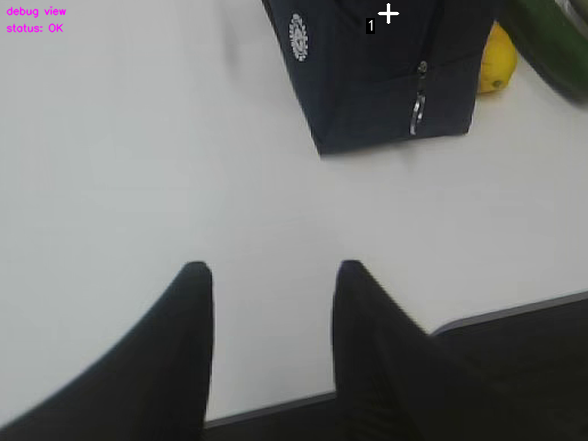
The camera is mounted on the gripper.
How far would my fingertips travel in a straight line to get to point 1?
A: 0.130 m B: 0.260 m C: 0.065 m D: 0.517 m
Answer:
B
